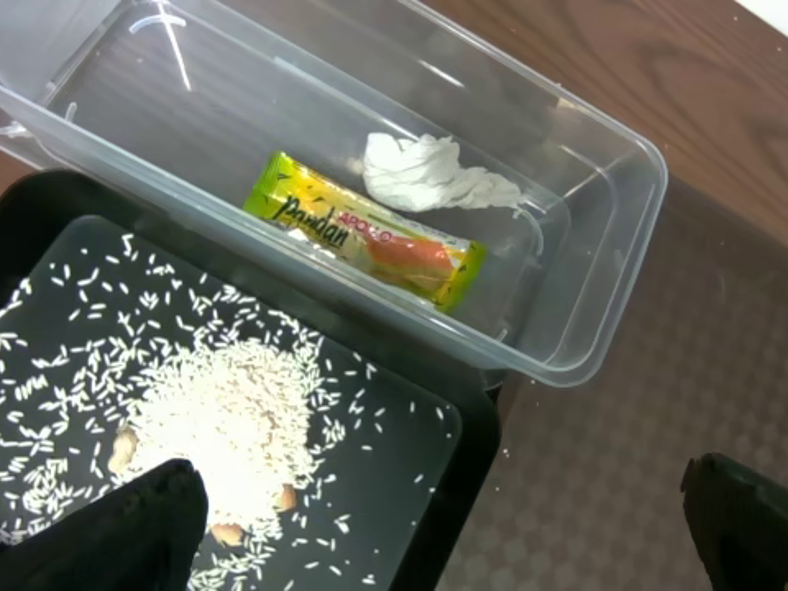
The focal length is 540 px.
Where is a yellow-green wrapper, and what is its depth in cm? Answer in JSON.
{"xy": [406, 253], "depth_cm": 31.0}
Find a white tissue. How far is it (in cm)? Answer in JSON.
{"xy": [416, 179], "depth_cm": 30.4}
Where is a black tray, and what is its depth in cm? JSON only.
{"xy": [33, 230], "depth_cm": 27.2}
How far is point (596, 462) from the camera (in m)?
0.332
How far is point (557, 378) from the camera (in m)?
0.229
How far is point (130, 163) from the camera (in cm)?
20.2
